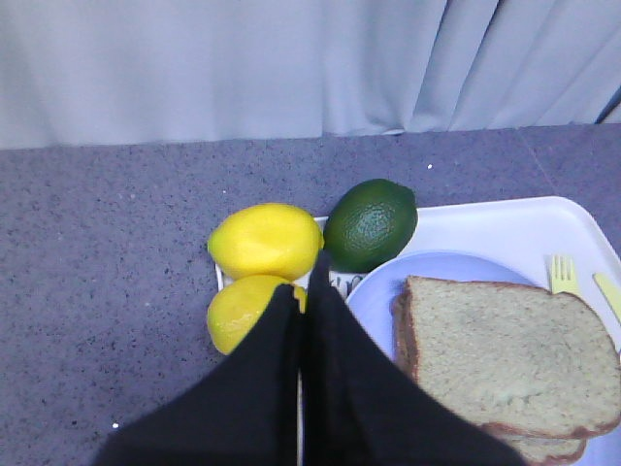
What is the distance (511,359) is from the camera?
32.5cm

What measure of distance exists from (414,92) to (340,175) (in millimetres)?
105

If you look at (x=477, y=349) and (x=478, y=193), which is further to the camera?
(x=478, y=193)

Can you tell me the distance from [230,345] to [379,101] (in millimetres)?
282

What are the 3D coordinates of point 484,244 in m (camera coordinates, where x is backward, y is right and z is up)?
(-0.455, 0.165, -0.031)

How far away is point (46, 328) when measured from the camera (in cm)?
34.0

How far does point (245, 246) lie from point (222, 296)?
0.138 feet

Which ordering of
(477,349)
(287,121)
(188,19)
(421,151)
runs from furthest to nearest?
(421,151), (287,121), (188,19), (477,349)

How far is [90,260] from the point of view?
37.4 centimetres

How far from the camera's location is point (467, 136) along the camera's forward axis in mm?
543

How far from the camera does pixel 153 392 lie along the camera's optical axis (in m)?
0.329

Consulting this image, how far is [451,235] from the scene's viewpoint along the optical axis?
0.454 m

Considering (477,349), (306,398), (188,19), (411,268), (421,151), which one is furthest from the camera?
(421,151)

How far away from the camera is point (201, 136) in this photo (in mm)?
459

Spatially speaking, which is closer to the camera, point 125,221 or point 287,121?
point 125,221

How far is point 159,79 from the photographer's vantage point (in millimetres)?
394

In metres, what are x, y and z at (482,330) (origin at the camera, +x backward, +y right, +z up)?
(-0.339, 0.121, -0.084)

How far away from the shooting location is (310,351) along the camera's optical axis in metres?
0.104

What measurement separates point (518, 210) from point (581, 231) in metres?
0.066

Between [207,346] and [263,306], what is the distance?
0.072m

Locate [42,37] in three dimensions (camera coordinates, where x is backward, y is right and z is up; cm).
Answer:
(-34.4, -19.3, 12.5)

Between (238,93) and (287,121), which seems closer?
(238,93)
